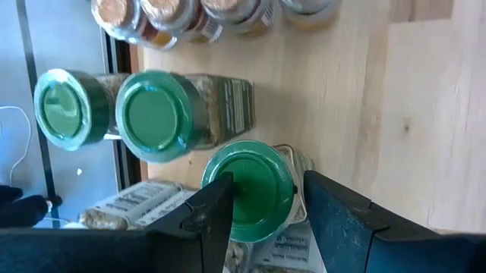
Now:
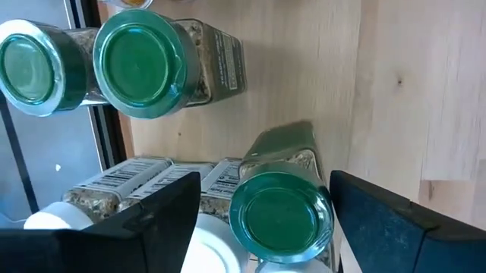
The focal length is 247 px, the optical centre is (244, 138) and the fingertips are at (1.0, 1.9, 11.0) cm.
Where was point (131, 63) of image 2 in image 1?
[146, 115]
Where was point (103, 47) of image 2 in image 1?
[125, 99]
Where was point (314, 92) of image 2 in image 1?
[319, 133]
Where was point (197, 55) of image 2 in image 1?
[205, 107]
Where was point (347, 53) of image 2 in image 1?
[352, 100]
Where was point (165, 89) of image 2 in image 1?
[173, 139]
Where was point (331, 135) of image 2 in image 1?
[334, 176]
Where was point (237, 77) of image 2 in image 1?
[245, 118]
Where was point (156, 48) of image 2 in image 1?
[168, 104]
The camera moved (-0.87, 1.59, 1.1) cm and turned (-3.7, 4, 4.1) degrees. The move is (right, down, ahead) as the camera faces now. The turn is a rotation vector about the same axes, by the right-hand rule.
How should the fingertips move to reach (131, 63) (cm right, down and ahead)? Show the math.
In image 1: (146, 115)
Lens distortion: small
Corrected for the turn = (146, 115) rotated by (3.7, -4, -4.1) degrees = (123, 106)
Parallax in y = 106 − 63 = 43 px
Pixels from centre = 106 − 138 = -32 px
Depth = (focal length × move down − pixels from centre × move ahead) ÷ parallax = (247 × 1.59 − (-32) × 1.1) ÷ 43 = (392.73 − (-35.2)) ÷ 43 = 427.93 ÷ 43 = 10.0 cm
Right of the camera = (x − centre x) × depth ÷ focal length = (131 − 244) × 10.0 ÷ 247 = -4.6 cm
Down from the camera = (y − centre y) × depth ÷ focal length = (63 − 138) × 10.0 ÷ 247 = -3.0 cm
From the fingertips = (right, down, depth) − fingertips = (-4.6, -3.0, 10.0) − (1.0, 1.9, 11.0) = (-5.6, -4.9, -1.0) cm
If I closed now, would that point be between the fingertips? no
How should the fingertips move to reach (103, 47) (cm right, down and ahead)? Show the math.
In image 1: (125, 99)
Lens distortion: small
Corrected for the turn = (125, 99) rotated by (3.7, -4, -4.1) degrees = (98, 90)
Parallax in y = 90 − 47 = 43 px
Pixels from centre = 90 − 138 = -48 px
Depth = (focal length × move down − pixels from centre × move ahead) ÷ parallax = (247 × 1.59 − (-48) × 1.1) ÷ 43 = (392.73 − (-52.8)) ÷ 43 = 445.53 ÷ 43 = 10.4 cm
Right of the camera = (x − centre x) × depth ÷ focal length = (103 − 244) × 10.4 ÷ 247 = -5.9 cm
Down from the camera = (y − centre y) × depth ÷ focal length = (47 − 138) × 10.4 ÷ 247 = -3.8 cm
From the fingertips = (right, down, depth) − fingertips = (-5.9, -3.8, 10.4) − (1.0, 1.9, 11.0) = (-6.9, -5.7, -0.6) cm
If I closed now, would that point be between the fingertips? no
